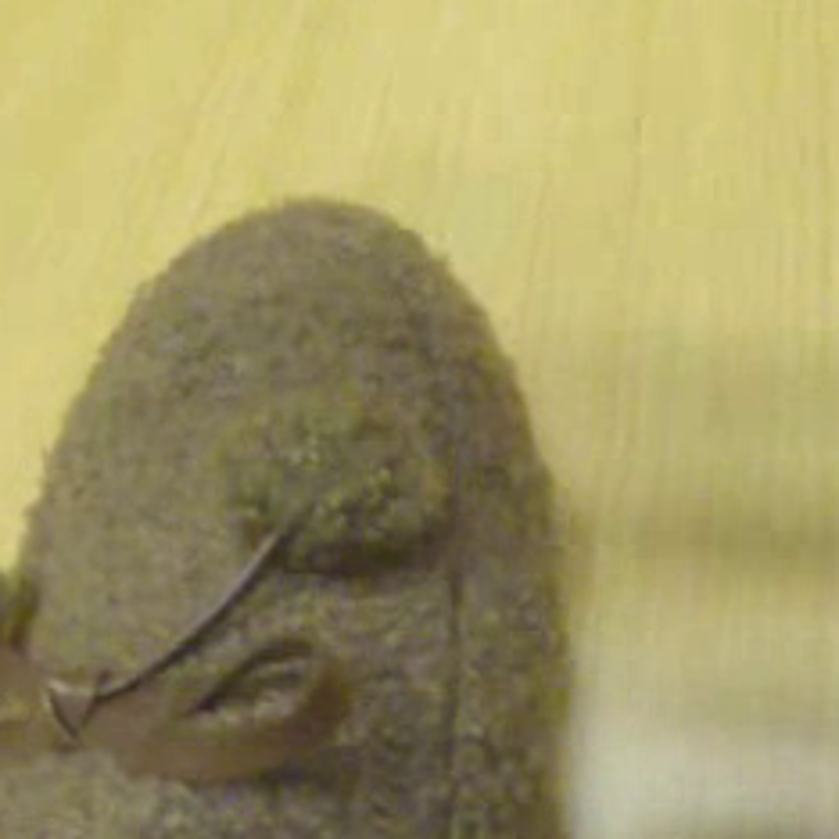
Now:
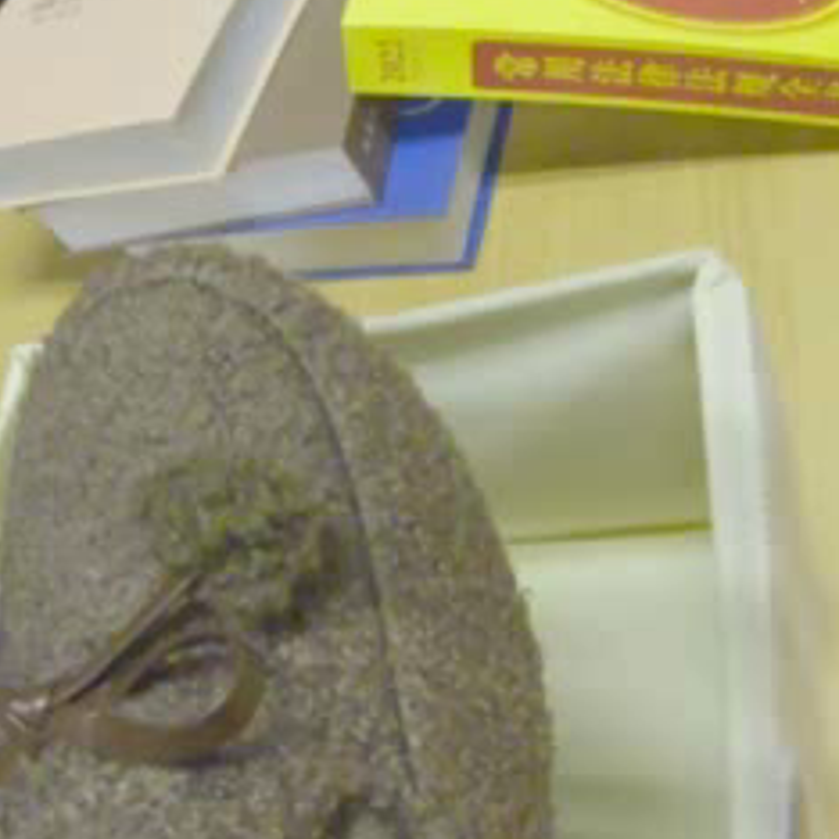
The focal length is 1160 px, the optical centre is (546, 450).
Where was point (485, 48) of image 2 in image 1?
out of view
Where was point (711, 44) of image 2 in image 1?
out of view
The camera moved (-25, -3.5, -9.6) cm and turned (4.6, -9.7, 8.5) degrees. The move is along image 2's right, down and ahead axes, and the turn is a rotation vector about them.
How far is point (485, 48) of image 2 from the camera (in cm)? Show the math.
In image 1: out of view, so can't triangulate
Depth by eye ~ 41.6 cm
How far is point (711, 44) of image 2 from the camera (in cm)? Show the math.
In image 1: out of view, so can't triangulate
Depth by eye ~ 40.6 cm
